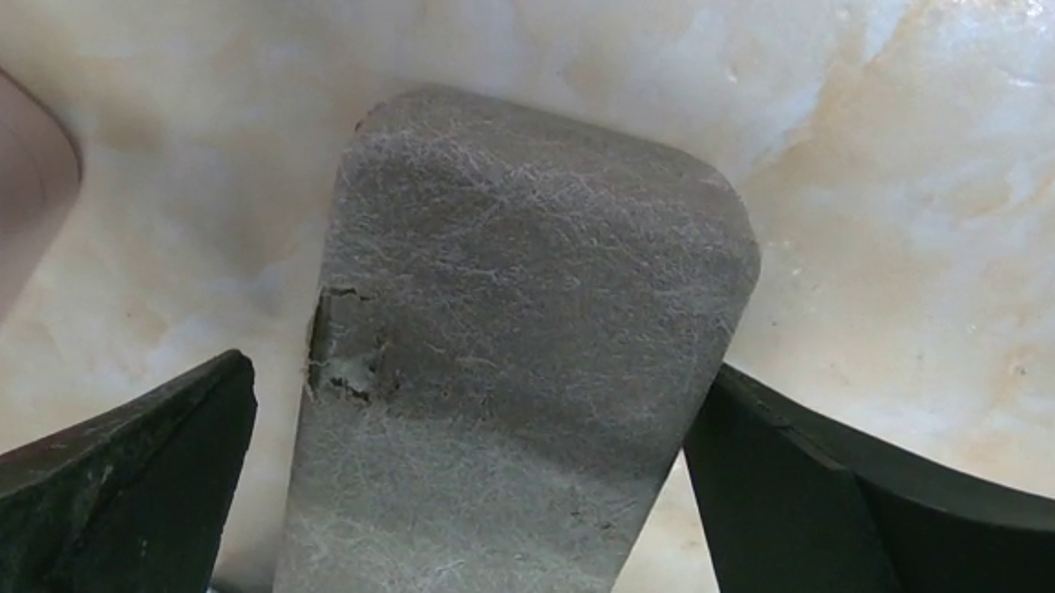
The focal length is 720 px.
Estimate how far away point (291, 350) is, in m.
0.16
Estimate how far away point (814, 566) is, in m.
0.09
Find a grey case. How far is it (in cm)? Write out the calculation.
Position in the image: (507, 370)
Edges: (304, 386), (671, 462)
Apparent span = √((671 - 304)² + (462 - 386)²) = 375 px
Actual span ≈ 6.4 cm
Depth = focal length · actual span / apparent span = 720 · 6.4 / 375 = 12.3 cm
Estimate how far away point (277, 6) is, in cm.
12.9
